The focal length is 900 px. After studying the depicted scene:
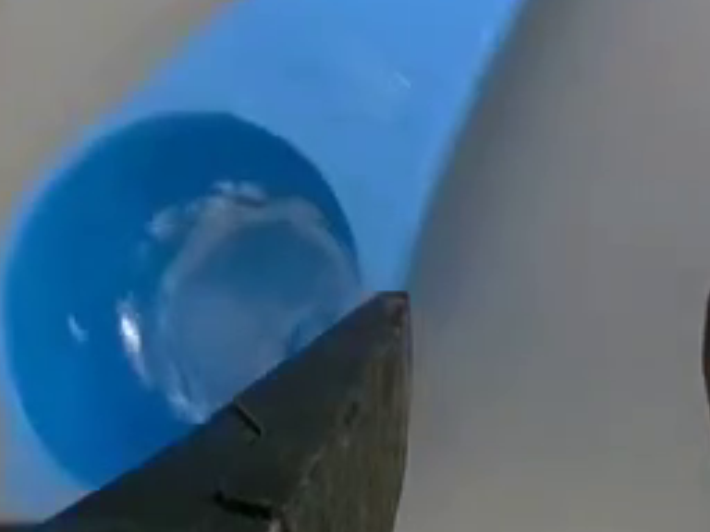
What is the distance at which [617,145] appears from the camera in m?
0.14

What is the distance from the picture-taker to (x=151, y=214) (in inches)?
5.21

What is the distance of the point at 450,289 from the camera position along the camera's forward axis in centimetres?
15.6

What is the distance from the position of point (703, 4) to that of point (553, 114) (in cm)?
3.0

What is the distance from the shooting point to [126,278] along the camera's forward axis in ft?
0.44

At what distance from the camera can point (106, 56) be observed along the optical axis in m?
0.19

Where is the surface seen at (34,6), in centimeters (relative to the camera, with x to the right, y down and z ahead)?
(-6.5, -5.3, 19.3)

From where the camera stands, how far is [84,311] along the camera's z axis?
0.13 metres

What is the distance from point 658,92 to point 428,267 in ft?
0.16

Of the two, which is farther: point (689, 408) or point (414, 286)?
point (414, 286)

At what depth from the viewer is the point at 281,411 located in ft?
0.25

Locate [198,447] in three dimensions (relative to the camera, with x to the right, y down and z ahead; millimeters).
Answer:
(-11, 14, 72)

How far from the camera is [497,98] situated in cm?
15.1

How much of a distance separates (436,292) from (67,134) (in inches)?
3.33

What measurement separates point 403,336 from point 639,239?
0.06m

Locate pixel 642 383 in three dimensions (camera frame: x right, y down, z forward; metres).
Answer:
(0.046, 0.019, 0.142)

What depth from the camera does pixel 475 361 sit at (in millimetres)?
154

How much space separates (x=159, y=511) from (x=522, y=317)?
0.10 metres

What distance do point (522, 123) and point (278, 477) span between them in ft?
0.32
